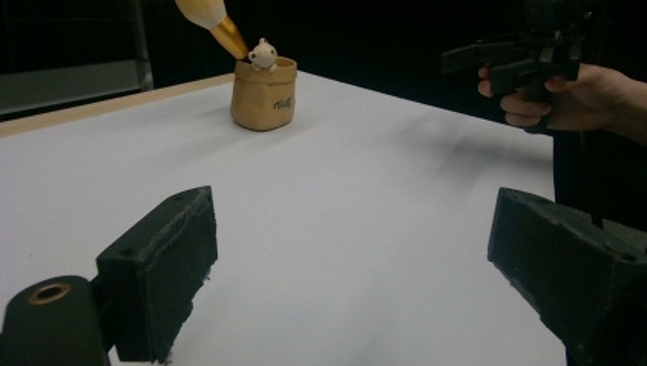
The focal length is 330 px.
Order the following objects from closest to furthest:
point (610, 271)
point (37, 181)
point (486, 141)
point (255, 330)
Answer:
point (610, 271)
point (255, 330)
point (37, 181)
point (486, 141)

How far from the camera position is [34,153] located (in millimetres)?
315

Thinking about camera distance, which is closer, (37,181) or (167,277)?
(167,277)

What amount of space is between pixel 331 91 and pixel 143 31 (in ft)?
4.876

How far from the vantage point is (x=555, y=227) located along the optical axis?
0.079 m

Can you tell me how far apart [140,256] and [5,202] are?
0.937 feet

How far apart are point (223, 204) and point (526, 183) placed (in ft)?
1.097

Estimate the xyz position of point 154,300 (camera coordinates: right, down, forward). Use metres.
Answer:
(-0.033, 0.023, 0.065)

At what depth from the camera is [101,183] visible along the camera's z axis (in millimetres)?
289

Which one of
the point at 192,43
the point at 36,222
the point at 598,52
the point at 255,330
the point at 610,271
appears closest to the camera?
the point at 610,271

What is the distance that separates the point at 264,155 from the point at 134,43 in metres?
1.690

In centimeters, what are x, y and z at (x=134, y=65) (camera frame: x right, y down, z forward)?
(-97.4, -60.8, 169.9)

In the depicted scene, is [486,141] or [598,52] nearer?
[598,52]

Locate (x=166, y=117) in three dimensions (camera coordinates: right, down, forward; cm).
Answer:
(-20.0, -8.4, 42.1)

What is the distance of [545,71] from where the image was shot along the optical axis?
0.300 m

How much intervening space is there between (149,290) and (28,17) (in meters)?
1.798

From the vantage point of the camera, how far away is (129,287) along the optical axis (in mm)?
61

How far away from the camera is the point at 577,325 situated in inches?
2.84

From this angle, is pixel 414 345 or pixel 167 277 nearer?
pixel 167 277

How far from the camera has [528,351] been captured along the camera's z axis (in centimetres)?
19.8

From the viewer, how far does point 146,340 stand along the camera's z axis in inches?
2.54

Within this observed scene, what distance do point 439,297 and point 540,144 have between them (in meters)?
0.379

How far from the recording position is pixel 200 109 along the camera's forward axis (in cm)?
45.3
